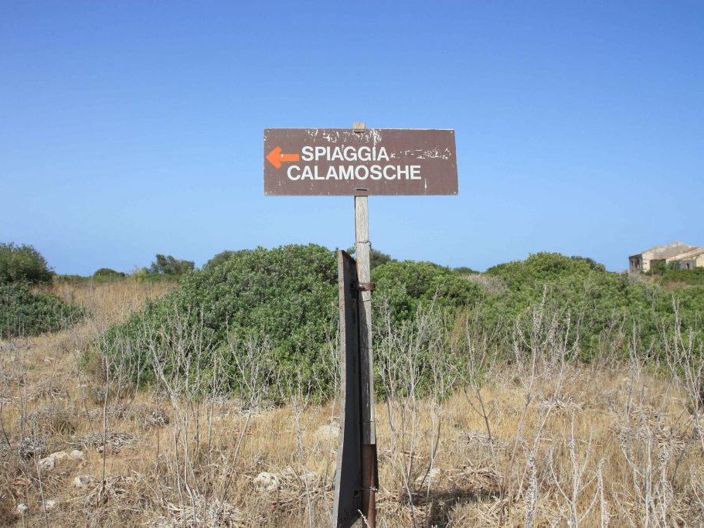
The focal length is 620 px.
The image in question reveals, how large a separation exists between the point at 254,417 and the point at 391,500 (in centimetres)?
221

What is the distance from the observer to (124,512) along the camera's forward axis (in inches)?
167

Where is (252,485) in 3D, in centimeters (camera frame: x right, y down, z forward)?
(-74, 165, 457)

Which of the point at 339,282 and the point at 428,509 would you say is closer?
the point at 339,282

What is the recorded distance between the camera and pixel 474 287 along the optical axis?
34.8 ft

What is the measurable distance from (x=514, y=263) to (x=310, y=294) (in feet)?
34.7

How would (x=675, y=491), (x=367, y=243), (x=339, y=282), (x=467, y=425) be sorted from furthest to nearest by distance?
(x=467, y=425) > (x=675, y=491) > (x=367, y=243) > (x=339, y=282)

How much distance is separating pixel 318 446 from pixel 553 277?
30.0ft

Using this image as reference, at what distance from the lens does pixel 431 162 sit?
12.1 ft

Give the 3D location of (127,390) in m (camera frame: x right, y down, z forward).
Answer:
(-2.75, 1.54, 7.49)

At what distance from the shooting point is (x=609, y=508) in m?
4.12

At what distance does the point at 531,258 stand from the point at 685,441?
1112cm

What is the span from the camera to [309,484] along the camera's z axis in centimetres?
443

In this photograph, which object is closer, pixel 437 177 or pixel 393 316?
pixel 437 177

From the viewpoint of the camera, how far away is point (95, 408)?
7008mm

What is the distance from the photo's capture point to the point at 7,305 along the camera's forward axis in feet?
39.3

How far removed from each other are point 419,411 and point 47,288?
1397 cm

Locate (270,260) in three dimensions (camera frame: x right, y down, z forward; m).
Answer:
(-1.11, -0.04, 8.46)

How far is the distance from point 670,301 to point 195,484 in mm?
8239

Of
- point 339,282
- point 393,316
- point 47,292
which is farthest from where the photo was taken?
point 47,292

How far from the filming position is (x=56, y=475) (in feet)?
16.1

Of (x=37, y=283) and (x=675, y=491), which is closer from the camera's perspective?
(x=675, y=491)

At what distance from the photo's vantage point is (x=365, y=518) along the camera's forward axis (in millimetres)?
2789
